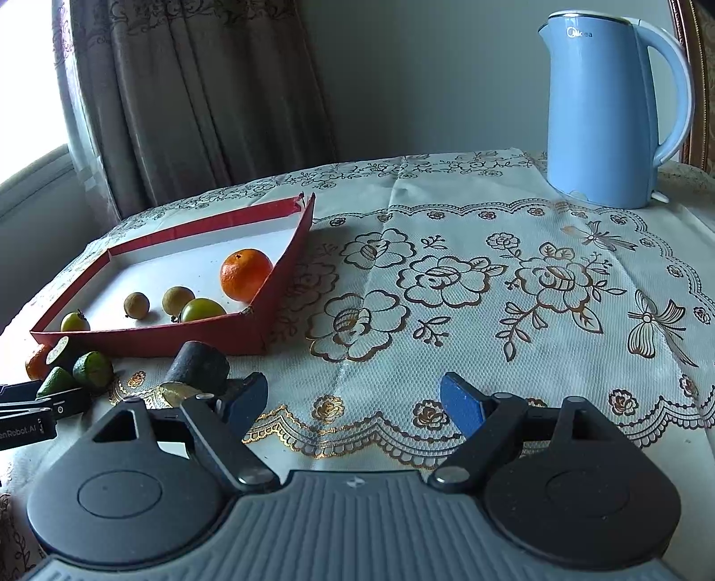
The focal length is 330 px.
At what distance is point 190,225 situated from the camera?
1.194 ft

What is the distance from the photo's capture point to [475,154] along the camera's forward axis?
0.499 metres

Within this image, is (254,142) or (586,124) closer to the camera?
(586,124)

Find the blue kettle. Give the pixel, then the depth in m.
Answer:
(603, 116), 0.244 m

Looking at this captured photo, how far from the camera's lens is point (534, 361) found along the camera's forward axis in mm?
162

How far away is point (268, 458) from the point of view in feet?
0.483

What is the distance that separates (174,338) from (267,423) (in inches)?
3.67

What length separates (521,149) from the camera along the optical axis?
870mm

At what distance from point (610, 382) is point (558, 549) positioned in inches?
5.83

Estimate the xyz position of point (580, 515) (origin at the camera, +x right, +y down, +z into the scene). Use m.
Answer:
(0.038, 0.037, 0.037)

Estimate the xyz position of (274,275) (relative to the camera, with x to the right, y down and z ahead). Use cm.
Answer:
(-5.6, -1.5, 22.8)

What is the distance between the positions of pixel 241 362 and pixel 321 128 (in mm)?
1212

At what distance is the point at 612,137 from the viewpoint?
0.815 feet

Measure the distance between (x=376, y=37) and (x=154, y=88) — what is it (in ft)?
2.392

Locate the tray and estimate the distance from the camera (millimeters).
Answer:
(286,268), 253 millimeters

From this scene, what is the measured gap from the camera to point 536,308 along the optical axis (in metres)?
0.193

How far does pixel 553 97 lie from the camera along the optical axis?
0.973ft

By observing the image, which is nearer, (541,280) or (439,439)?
(439,439)

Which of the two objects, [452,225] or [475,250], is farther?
[452,225]
